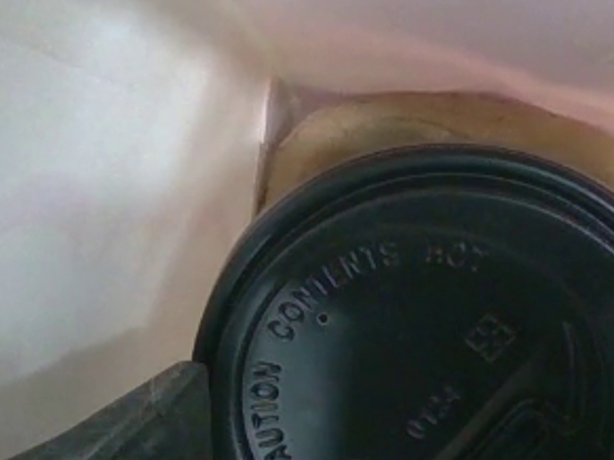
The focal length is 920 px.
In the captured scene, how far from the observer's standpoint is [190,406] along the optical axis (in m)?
0.136

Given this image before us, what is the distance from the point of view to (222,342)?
0.474 ft

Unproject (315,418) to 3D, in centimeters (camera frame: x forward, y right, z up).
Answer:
(14.1, 0.2, -2.9)

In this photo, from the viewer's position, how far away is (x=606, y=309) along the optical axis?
131 millimetres

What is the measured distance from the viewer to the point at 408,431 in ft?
0.454

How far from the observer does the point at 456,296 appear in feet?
0.448

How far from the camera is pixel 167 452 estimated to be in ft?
0.407

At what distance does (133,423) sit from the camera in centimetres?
12.0

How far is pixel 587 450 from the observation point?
0.433 ft

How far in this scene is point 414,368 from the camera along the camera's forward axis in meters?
0.138
